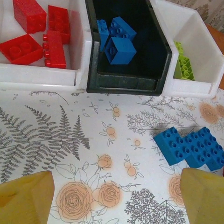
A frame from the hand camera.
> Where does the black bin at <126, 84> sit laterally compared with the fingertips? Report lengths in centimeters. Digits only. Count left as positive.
-1.5
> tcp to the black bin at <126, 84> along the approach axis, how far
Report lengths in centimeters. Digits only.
18.2
